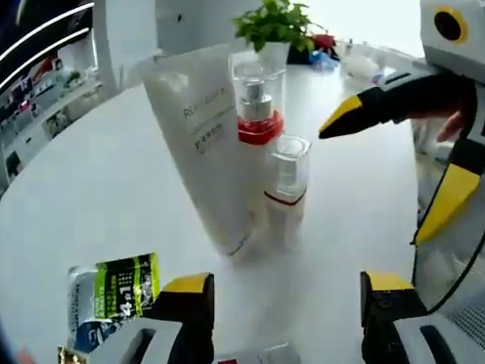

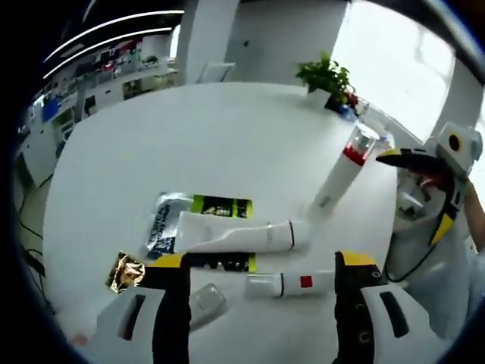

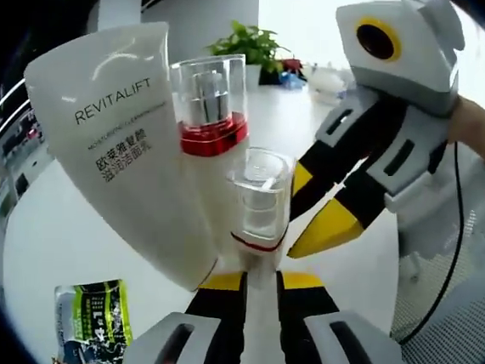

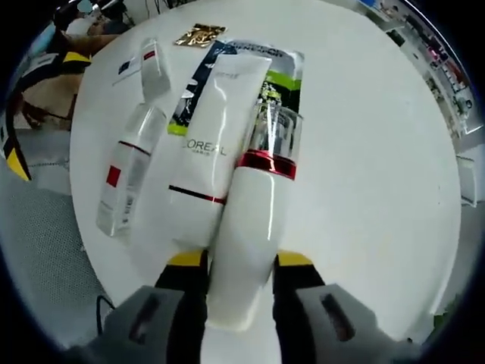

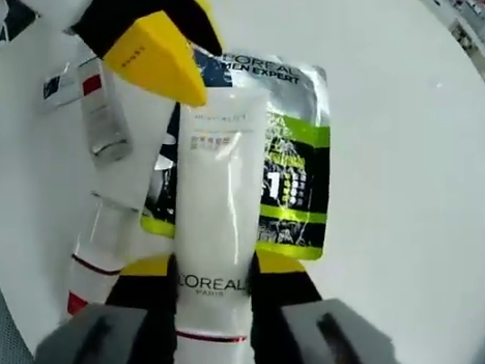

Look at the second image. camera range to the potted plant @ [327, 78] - 69.8 cm
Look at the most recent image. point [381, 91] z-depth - 17.8 cm
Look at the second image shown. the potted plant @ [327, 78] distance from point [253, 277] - 97.8 cm
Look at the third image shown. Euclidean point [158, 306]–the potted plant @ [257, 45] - 93.7 cm
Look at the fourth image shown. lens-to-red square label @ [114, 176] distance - 10.0 cm
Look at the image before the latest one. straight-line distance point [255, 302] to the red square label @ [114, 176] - 14.3 cm
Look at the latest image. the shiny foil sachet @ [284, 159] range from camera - 14.5 cm
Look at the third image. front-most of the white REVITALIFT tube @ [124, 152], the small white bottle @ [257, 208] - The white REVITALIFT tube
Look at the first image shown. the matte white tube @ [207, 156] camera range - 11.2 cm
